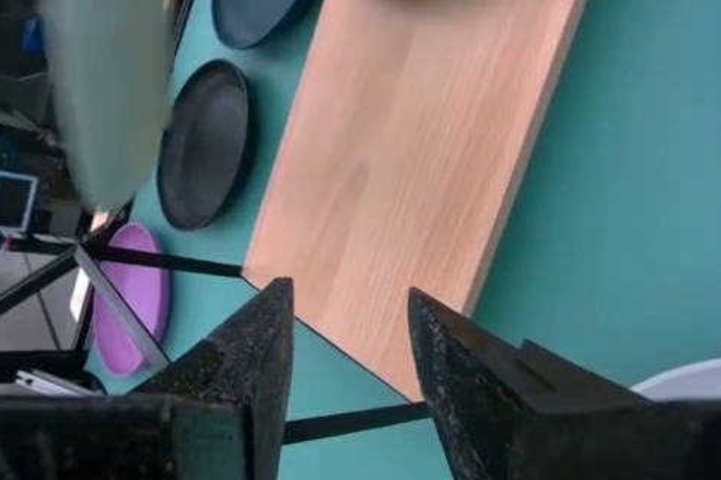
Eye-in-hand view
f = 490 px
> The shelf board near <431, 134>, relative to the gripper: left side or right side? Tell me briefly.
For the shelf board near <431, 134>, it's right.
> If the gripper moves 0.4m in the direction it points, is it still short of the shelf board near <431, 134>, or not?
no
